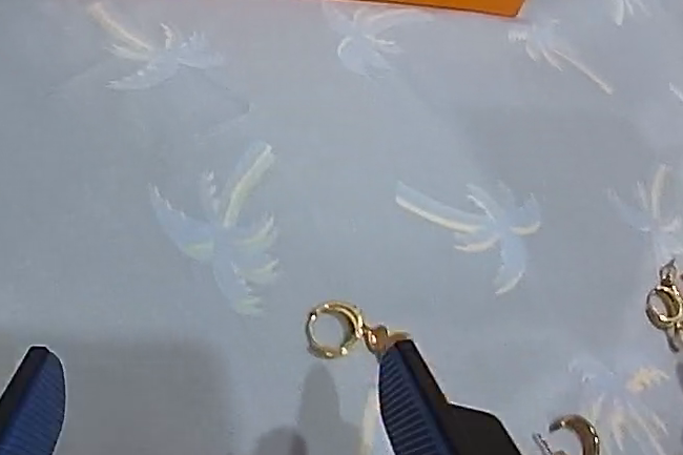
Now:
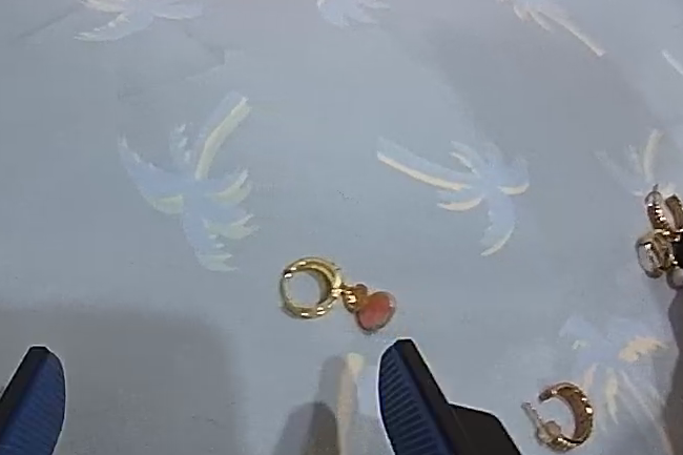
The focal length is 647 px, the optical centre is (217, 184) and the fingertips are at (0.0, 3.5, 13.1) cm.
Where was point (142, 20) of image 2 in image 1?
[169, 68]
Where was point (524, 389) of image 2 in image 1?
[535, 421]
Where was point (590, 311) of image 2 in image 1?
[597, 345]
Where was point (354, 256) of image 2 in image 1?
[374, 298]
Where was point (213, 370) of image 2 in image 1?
[236, 405]
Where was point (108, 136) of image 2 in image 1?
[139, 183]
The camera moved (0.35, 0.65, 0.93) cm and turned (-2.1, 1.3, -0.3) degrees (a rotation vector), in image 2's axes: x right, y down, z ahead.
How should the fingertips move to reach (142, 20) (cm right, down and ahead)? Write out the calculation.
In image 1: (169, 68)
Lens distortion: too large to triangulate
Depth ≈ 20.7 cm
Right of the camera ≈ -2.5 cm
Down from the camera ≈ -5.4 cm
Offset = (right, down, depth) − fingertips = (-2.5, -5.4, 20.7) − (0.0, 3.5, 13.1) = (-2.5, -8.9, 7.6) cm
Is that point where the fingertips would close? no
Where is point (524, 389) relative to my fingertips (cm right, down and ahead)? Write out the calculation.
In image 1: (535, 421)
Lens distortion: too large to triangulate
Depth ≈ 14.6 cm
Right of the camera ≈ 7.8 cm
Down from the camera ≈ 5.2 cm
Offset = (right, down, depth) − fingertips = (7.8, 5.2, 14.6) − (0.0, 3.5, 13.1) = (7.8, 1.7, 1.5) cm
Is that point where the fingertips would close? no
